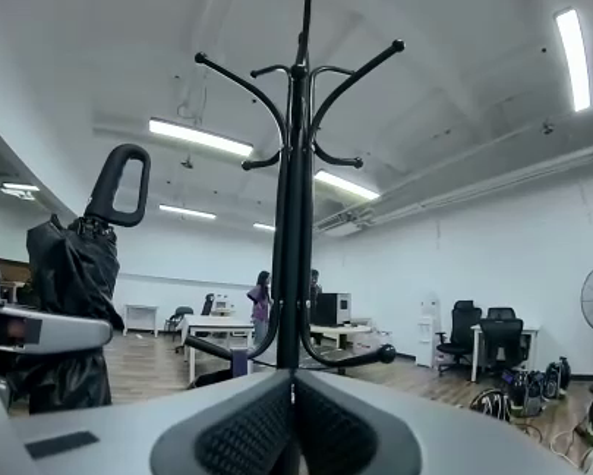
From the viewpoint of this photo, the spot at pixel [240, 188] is 16.5 feet away.
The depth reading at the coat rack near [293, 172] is 1.1 feet.
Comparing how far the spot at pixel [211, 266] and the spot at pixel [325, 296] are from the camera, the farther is the spot at pixel [211, 266].
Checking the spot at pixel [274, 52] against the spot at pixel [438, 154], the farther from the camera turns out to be the spot at pixel [438, 154].
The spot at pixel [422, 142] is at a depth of 11.5 feet.
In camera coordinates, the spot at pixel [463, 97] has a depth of 8.2 feet.
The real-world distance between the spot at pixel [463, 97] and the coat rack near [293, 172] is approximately 12.4 feet.
